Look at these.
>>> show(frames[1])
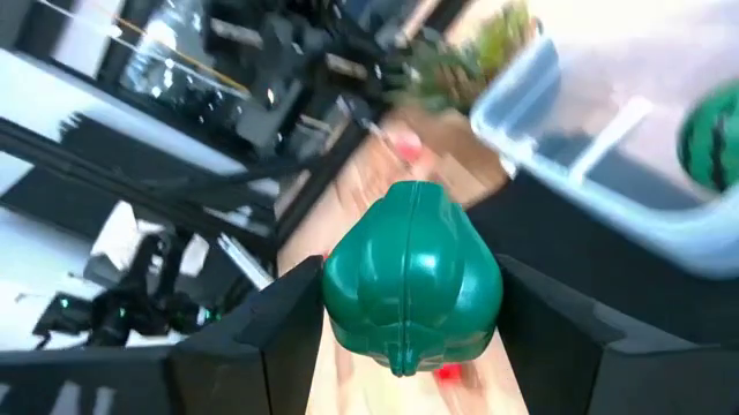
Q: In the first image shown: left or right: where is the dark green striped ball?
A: right
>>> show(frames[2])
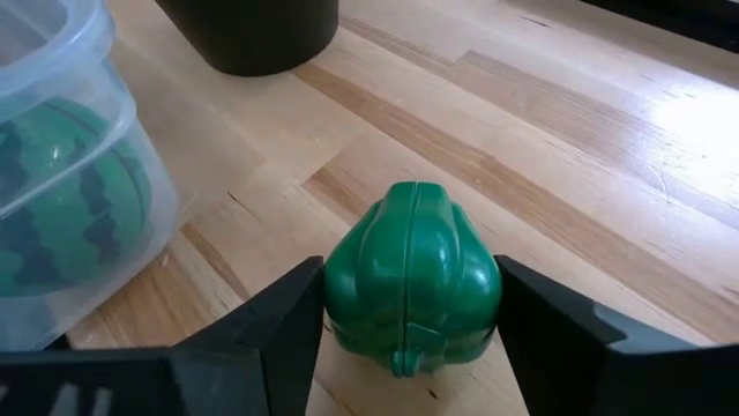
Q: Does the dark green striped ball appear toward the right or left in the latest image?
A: left
